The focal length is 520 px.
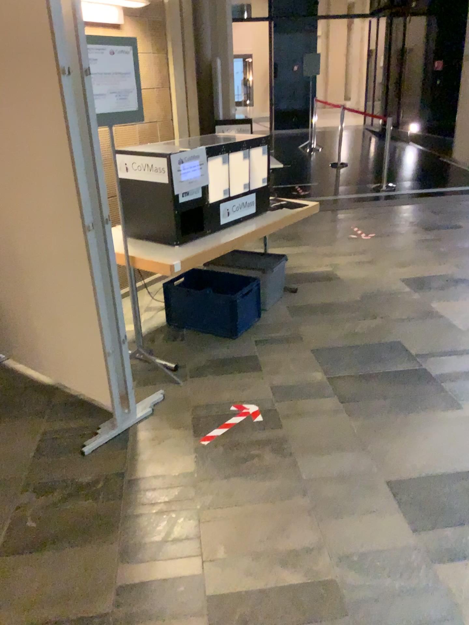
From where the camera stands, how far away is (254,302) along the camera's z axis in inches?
142

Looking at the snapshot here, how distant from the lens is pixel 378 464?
2.30m

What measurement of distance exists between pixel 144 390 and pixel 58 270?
2.83ft

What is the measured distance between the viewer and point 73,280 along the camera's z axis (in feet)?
7.83

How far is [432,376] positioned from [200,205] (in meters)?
1.68

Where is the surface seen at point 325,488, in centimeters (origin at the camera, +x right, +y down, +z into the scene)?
(38, 76, 217)

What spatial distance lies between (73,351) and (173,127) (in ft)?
8.46

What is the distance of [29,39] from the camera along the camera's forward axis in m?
2.00

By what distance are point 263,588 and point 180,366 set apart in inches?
63.2

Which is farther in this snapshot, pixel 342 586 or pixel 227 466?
pixel 227 466

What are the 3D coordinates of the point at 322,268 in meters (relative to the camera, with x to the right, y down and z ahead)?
(0.80, -0.34, 4.70)

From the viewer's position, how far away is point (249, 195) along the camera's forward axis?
11.6 ft

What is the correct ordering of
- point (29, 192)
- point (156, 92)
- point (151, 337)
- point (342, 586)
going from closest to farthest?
point (342, 586) < point (29, 192) < point (151, 337) < point (156, 92)

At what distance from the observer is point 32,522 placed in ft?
6.79

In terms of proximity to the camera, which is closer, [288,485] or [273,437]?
[288,485]

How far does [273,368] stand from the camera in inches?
123

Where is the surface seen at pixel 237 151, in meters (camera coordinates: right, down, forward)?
(0.02, -0.98, 3.32)

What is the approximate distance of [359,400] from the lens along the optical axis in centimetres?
277

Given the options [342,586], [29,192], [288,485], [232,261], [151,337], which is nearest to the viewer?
[342,586]

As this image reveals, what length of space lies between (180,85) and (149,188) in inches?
75.8

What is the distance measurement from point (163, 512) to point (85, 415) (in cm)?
85

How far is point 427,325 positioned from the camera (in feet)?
11.8

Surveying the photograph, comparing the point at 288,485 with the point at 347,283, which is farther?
the point at 347,283
